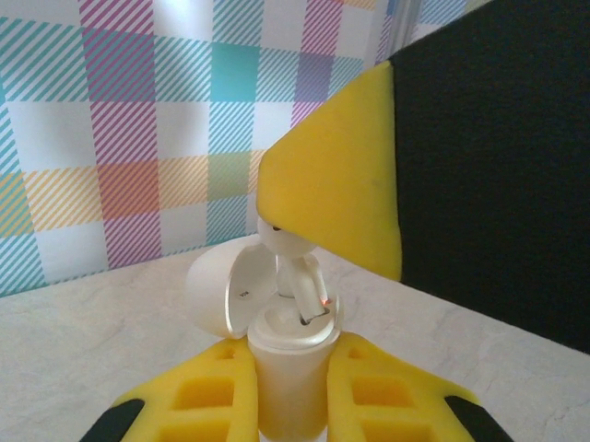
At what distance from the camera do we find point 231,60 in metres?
0.57

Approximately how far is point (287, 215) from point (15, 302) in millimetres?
557

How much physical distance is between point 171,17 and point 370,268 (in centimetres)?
54.9

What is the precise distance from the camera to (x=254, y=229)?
29.92 inches

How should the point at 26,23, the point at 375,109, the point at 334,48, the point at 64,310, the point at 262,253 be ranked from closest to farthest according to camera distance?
the point at 375,109, the point at 262,253, the point at 26,23, the point at 64,310, the point at 334,48

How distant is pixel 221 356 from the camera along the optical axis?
0.08m

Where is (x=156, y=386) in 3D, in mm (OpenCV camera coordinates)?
(-24, 30, 65)

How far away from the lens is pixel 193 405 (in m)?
0.07

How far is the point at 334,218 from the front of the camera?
6.5 centimetres

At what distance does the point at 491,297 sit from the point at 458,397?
0.065ft

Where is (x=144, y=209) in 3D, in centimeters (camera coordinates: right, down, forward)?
(-23.6, -2.1, 58.4)

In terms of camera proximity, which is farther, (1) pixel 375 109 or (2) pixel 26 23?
(2) pixel 26 23

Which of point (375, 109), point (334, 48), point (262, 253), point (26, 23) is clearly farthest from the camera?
point (334, 48)

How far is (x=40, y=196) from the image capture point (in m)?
0.48

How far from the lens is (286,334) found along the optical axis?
0.08 m

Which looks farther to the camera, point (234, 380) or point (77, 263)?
point (77, 263)

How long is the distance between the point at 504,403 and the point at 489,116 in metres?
0.52

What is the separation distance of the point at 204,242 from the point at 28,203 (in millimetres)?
289

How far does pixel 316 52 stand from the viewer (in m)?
0.67

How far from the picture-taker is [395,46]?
2.513ft

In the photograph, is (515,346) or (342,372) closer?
(342,372)

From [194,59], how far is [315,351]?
554 millimetres

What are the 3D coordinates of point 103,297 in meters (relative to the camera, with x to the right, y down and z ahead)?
(-0.264, 0.107, 0.510)
